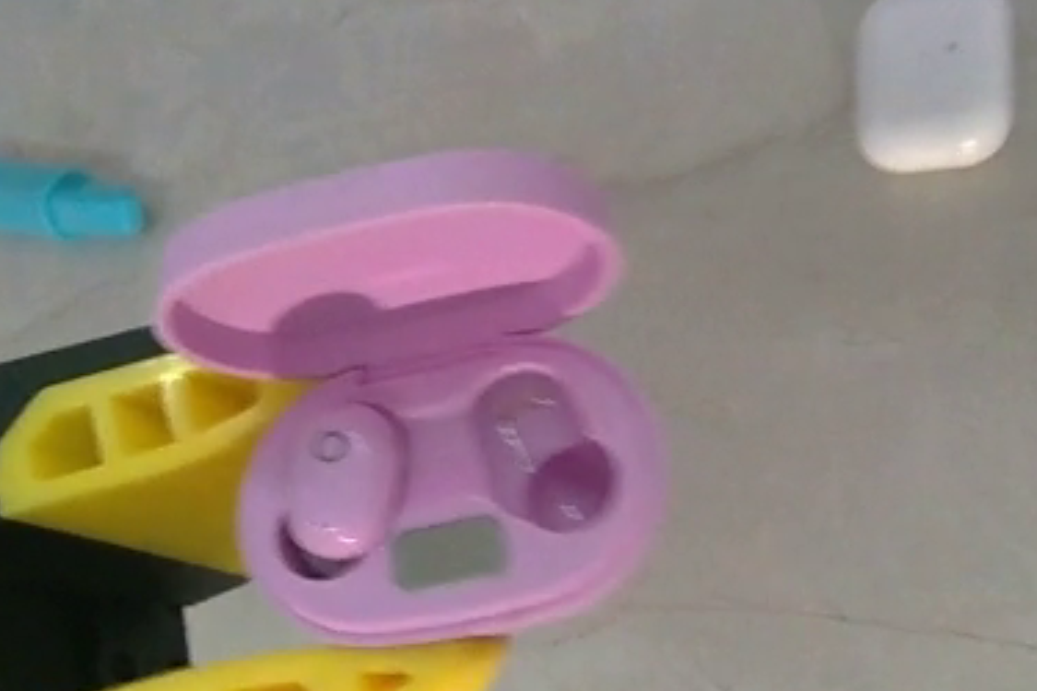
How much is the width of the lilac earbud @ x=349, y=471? About 0.6 inches across.
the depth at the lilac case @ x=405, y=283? It's roughly 6.0 inches from the lens.
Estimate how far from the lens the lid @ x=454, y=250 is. It's roughly 5.6 inches from the lens.
